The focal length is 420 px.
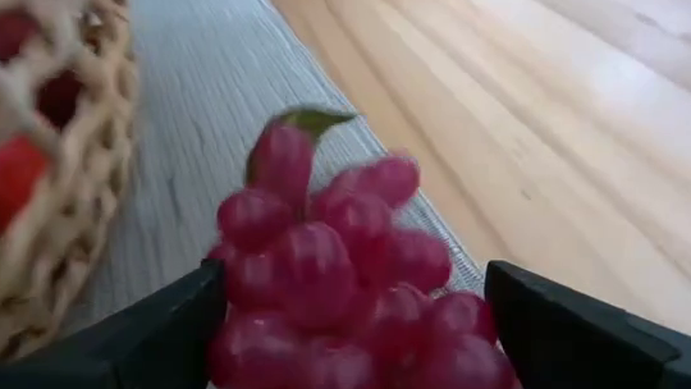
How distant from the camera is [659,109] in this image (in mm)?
173

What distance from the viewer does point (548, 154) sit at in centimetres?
16.8

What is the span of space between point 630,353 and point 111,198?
0.527ft

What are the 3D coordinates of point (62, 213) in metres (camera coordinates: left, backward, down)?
(0.081, -0.114, 0.005)

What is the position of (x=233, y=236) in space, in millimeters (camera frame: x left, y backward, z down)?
(29, -106, 11)

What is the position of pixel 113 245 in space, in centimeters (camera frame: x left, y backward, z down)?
(10.3, -17.7, 2.2)

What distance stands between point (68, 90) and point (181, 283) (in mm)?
74

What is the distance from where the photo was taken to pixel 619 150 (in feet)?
0.535

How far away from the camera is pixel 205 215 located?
0.178 metres

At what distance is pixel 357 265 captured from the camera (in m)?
0.100

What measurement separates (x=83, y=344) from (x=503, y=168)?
0.497ft

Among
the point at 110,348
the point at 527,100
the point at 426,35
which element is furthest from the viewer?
the point at 426,35

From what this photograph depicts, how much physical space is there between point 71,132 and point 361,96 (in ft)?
0.436

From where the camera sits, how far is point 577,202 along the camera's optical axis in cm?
15.1

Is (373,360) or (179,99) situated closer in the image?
(373,360)

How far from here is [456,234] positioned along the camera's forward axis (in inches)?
5.94

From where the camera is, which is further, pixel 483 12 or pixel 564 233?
pixel 483 12

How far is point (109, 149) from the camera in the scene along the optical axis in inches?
5.48

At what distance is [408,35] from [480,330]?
187mm

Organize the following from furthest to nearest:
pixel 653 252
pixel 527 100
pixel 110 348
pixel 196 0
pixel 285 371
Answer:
pixel 196 0 > pixel 527 100 > pixel 653 252 > pixel 285 371 > pixel 110 348

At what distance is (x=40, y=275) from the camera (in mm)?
107

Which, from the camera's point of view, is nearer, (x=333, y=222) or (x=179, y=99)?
(x=333, y=222)

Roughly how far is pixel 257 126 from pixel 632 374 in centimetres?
18.1
